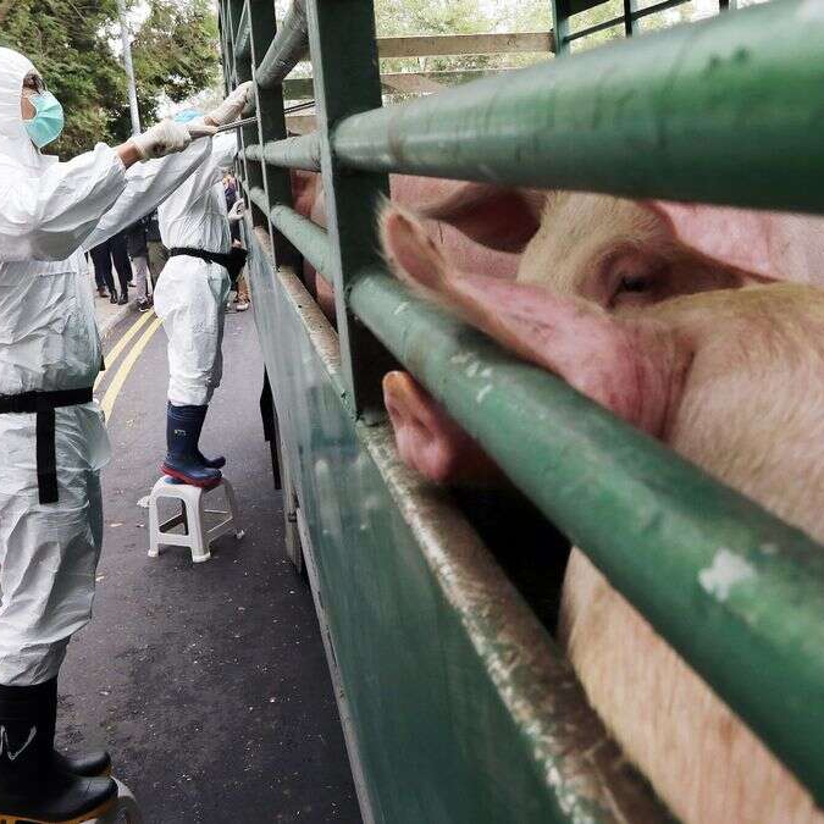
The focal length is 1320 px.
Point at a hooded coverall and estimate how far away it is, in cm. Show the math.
Location: (31, 342)
Edges: (22, 56), (40, 680)
Size in the image = √((40 - 22)² + (680 - 56)²) = 624 px
True size ≈ 142.0 cm
Depth = focal length · true size / size in the image = 1320 · 142.0 / 624 = 300.4 cm
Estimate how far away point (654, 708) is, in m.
1.26
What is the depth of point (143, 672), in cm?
375.5
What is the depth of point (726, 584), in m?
1.01
